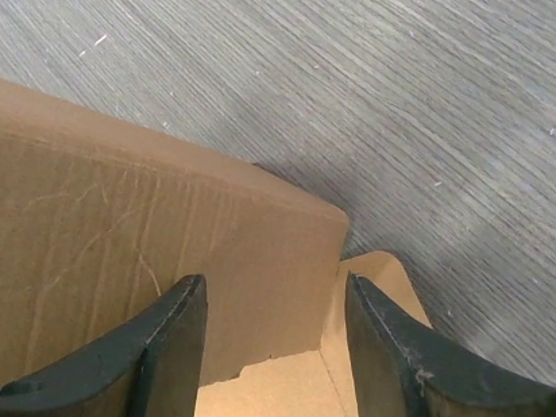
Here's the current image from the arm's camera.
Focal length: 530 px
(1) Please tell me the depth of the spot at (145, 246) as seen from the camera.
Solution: roughly 12.9 centimetres
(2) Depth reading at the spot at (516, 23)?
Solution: roughly 20.7 centimetres
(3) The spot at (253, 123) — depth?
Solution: roughly 26.6 centimetres
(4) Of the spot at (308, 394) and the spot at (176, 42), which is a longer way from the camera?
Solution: the spot at (176, 42)
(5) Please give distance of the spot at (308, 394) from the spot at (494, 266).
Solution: roughly 10.2 centimetres
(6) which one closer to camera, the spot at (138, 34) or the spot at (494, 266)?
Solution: the spot at (494, 266)
